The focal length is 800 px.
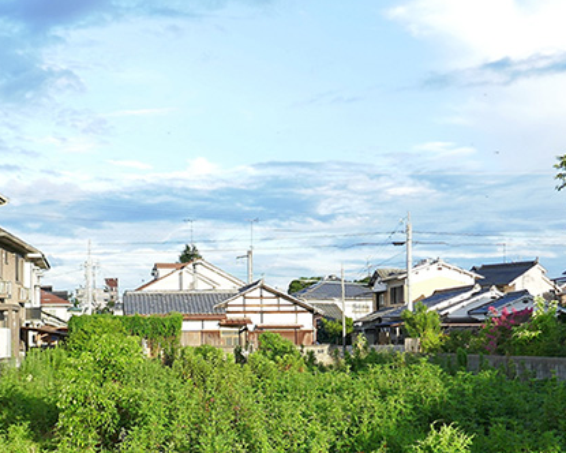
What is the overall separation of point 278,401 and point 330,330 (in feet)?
130

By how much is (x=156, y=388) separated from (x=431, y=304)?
30476mm

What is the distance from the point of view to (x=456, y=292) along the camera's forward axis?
4299 cm

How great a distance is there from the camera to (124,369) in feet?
36.7

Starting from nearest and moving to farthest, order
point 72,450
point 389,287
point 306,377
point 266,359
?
point 72,450 < point 306,377 < point 266,359 < point 389,287

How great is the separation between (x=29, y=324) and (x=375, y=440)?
26.2 metres

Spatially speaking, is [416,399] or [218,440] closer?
[218,440]

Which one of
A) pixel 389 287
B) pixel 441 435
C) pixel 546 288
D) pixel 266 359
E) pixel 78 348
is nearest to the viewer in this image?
pixel 441 435

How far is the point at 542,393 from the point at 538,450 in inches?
127

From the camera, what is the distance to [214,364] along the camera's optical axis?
656 inches

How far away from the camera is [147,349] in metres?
35.5

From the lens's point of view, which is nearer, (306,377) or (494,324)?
(306,377)

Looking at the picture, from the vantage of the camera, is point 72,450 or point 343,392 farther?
point 343,392

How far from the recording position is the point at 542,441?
9350 mm

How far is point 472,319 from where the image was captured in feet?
119

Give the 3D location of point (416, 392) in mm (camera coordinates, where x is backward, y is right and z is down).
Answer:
(-12688, 2145, 2660)

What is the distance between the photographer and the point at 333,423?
36.3 feet

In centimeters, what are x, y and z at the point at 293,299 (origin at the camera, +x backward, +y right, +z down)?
(-4640, 64, 424)

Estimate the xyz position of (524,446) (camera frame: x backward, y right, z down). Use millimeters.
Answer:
(-9308, 2870, 2617)

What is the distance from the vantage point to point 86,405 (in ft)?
35.4

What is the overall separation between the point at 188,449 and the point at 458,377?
5.46 metres

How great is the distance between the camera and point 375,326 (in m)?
44.7

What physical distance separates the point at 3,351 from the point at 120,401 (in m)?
13.7
